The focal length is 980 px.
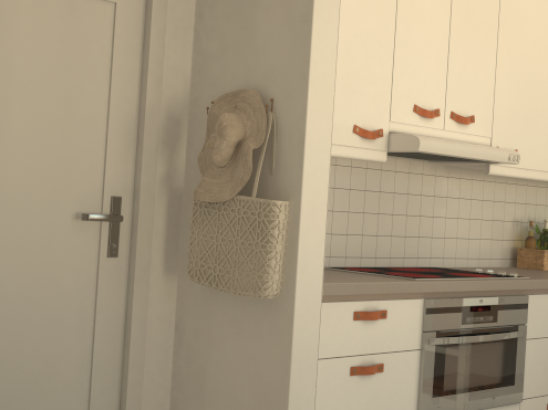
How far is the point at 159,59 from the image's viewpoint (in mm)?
3444

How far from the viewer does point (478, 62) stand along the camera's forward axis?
4170 millimetres

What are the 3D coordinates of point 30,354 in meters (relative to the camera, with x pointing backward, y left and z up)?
(-3.21, 0.78, -0.48)

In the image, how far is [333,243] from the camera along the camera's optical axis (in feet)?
13.4

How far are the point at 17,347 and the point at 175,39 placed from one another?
1.19 m

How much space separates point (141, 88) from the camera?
344 cm

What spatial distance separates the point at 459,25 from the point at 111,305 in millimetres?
1850

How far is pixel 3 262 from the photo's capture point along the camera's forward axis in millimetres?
3132

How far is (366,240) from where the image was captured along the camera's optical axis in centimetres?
423

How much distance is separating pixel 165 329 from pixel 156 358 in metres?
0.10

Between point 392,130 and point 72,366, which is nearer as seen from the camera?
point 72,366

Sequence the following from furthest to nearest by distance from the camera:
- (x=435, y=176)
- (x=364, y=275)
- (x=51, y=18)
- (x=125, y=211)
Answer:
(x=435, y=176) > (x=364, y=275) > (x=125, y=211) > (x=51, y=18)

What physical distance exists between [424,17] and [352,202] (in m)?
0.83

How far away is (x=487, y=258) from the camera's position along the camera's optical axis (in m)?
4.84

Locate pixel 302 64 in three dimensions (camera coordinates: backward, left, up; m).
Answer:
(-3.12, -0.09, 0.45)

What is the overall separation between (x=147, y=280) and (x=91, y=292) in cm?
20

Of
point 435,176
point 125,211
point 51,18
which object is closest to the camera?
point 51,18

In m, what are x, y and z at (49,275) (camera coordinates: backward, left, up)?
(-3.24, 0.73, -0.23)

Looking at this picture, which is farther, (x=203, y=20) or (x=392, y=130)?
(x=392, y=130)

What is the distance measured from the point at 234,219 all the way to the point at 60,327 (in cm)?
68

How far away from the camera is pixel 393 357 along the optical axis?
3520 millimetres

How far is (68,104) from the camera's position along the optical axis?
128 inches
